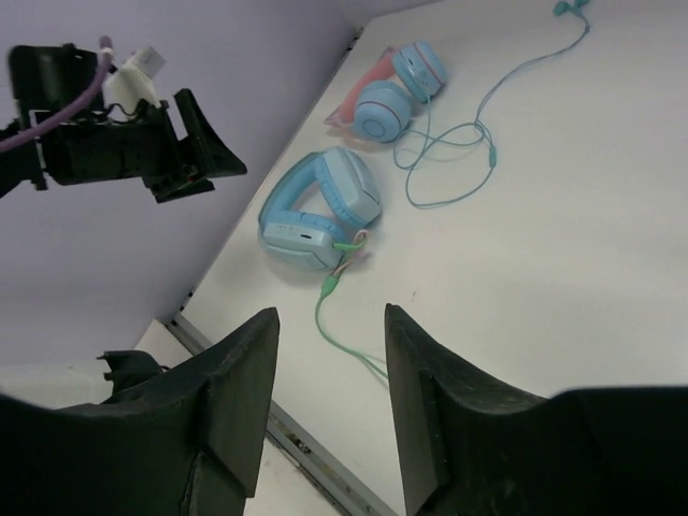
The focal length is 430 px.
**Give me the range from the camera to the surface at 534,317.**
about 37.8 centimeters

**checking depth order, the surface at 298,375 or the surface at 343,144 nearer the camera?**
the surface at 298,375

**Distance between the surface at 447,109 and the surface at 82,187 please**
about 57.1 centimeters

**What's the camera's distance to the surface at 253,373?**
about 10.0 centimeters

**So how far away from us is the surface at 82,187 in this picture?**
about 66.4 centimeters

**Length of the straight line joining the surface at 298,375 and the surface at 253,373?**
about 43.1 centimeters

